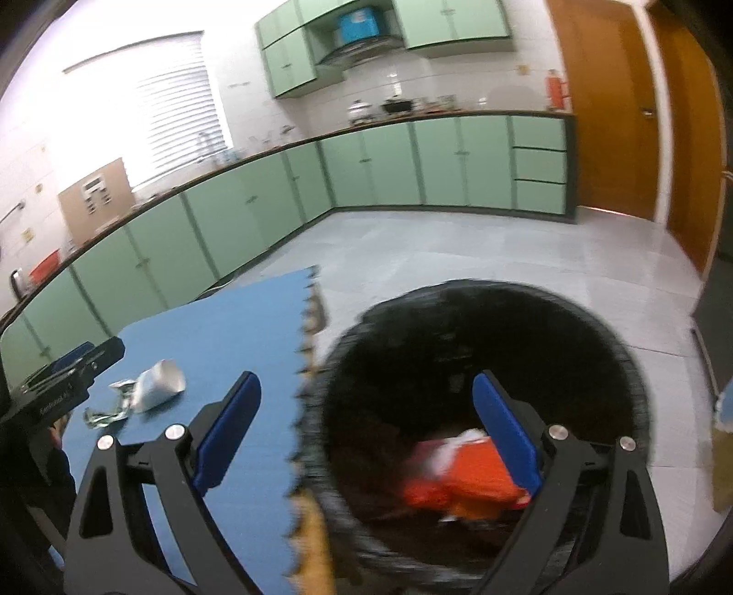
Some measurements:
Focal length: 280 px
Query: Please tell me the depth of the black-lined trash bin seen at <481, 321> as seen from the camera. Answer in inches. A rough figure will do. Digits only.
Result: 13
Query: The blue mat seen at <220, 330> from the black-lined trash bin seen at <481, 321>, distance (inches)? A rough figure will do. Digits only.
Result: 15
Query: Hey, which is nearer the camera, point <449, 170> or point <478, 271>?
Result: point <478, 271>
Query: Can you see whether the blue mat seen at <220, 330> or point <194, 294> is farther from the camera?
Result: point <194, 294>
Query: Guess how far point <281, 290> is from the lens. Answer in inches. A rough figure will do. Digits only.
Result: 18
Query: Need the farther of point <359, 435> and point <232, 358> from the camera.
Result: point <232, 358>
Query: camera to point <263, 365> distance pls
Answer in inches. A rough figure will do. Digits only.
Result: 12
